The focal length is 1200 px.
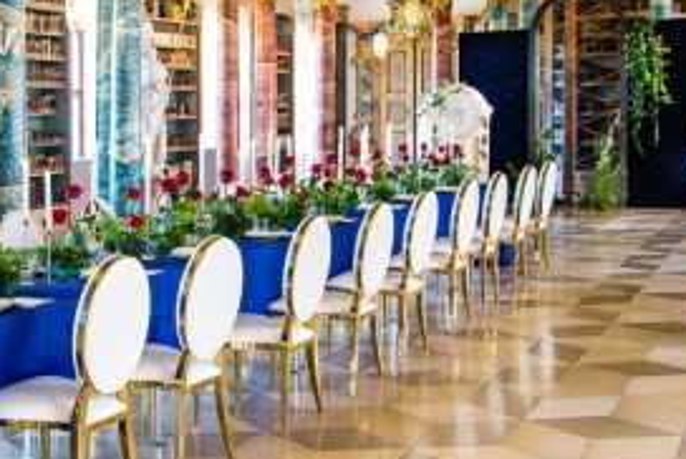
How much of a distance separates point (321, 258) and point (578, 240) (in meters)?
8.67

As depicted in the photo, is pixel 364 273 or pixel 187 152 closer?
pixel 364 273

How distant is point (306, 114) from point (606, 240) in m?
7.30

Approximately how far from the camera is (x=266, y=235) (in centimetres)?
708

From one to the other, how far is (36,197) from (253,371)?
7.22 m

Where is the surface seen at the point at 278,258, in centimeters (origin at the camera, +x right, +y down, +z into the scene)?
(-37, 17, 685)

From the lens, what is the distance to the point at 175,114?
1685 cm

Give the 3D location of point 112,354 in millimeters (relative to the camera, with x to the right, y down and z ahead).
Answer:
(-843, 459, 4340)

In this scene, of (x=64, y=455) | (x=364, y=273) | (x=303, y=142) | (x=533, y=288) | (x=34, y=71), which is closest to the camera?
(x=64, y=455)

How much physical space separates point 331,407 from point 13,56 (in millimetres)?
5224

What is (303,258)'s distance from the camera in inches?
228

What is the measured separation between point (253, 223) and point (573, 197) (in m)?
12.8

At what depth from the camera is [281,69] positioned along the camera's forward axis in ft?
65.8

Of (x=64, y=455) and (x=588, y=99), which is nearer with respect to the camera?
(x=64, y=455)

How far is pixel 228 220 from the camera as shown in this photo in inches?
278

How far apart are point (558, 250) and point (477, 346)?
5518 millimetres

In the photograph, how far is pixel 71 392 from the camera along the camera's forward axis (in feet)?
14.8

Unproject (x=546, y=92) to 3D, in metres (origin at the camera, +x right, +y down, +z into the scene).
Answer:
(3.26, -2.24, 19.95)

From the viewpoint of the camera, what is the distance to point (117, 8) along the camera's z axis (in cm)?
1175

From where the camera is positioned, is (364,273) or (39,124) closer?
(364,273)

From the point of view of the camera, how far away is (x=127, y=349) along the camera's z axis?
14.6 feet

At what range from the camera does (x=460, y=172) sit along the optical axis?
38.2 feet

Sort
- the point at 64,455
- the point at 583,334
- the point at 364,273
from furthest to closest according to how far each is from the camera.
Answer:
the point at 583,334
the point at 364,273
the point at 64,455
